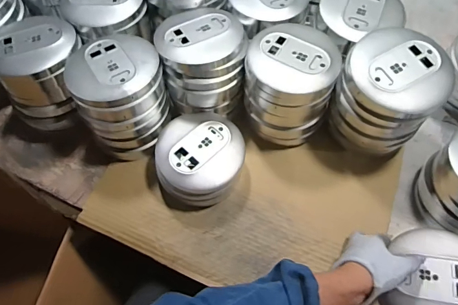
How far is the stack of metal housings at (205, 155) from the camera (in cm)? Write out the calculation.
Edges: (199, 113), (199, 207)
Physical span ≈ 15.0 cm
Span in pixels = 207 - 113 = 94 px
Focal length ≈ 360 px
Depth = focal length * physical span / span in pixels = 360 * 15.0 / 94 = 57.4 cm
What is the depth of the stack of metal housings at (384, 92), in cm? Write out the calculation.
Edges: (433, 40), (337, 139)
Physical span ≈ 21.3 cm
Span in pixels = sqrt((433 - 337)^2 + (139 - 40)^2) = 138 px
Depth = focal length * physical span / span in pixels = 360 * 21.3 / 138 = 55.6 cm
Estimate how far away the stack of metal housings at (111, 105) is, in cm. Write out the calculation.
Edges: (84, 45), (139, 158)
Physical span ≈ 20.2 cm
Span in pixels = sqrt((139 - 84)^2 + (158 - 45)^2) = 126 px
Depth = focal length * physical span / span in pixels = 360 * 20.2 / 126 = 57.7 cm
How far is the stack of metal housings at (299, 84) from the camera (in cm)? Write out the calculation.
Edges: (291, 23), (291, 147)
Physical span ≈ 20.2 cm
Span in pixels = 147 - 23 = 124 px
Depth = focal length * physical span / span in pixels = 360 * 20.2 / 124 = 58.6 cm
